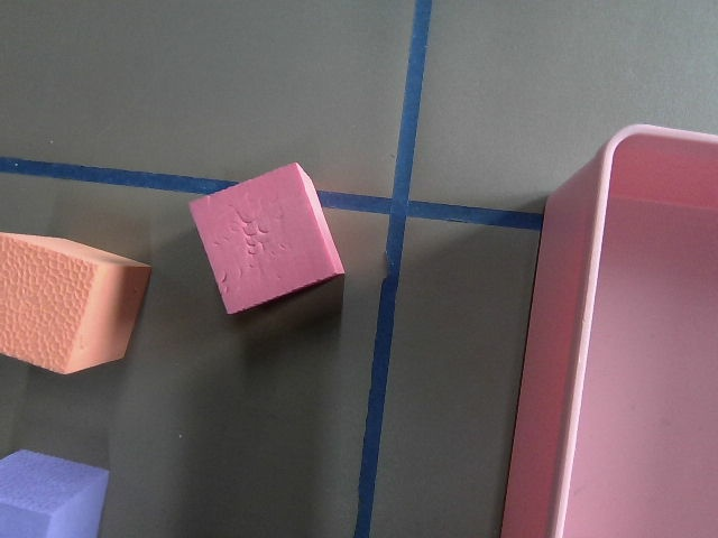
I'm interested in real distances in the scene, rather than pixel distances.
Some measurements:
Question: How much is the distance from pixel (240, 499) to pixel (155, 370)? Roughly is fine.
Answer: Around 10 centimetres.

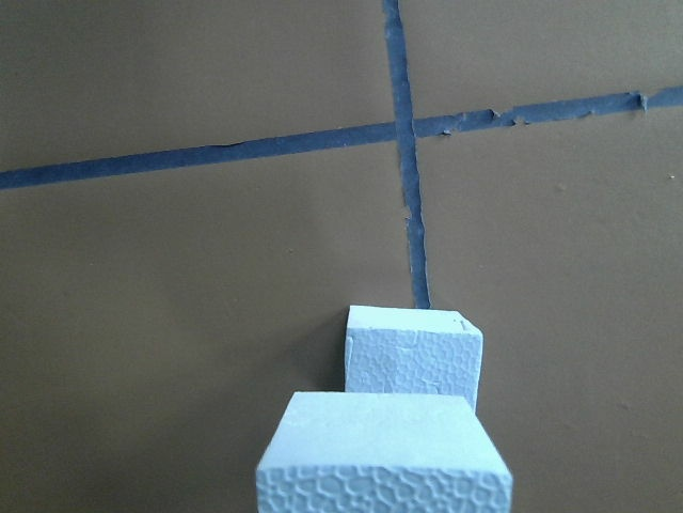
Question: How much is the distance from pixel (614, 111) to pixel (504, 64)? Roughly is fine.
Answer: Around 6 centimetres.

